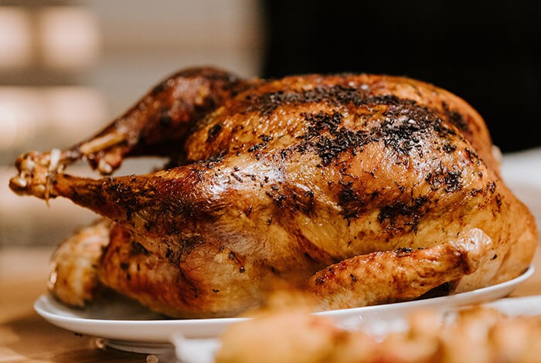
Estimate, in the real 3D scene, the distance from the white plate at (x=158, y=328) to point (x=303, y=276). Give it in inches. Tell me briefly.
~5.0 in
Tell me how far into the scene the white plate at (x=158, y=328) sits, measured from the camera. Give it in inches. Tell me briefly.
Somewhere near 28.3 in.
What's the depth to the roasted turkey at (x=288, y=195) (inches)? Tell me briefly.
29.6 in.
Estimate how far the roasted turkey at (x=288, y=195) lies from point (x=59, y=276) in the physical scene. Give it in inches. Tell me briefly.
Straight line: 9.9 in.
